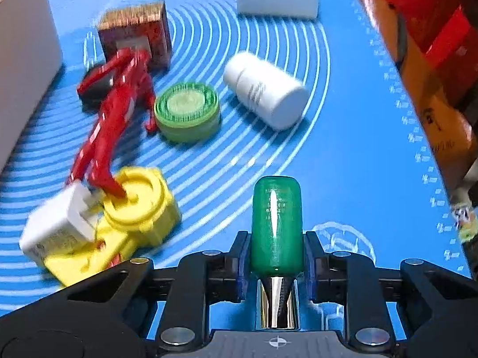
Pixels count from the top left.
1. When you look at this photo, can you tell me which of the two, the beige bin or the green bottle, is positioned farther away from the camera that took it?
The beige bin
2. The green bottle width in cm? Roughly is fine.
2 cm
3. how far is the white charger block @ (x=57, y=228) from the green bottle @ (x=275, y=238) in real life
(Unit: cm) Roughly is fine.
12 cm
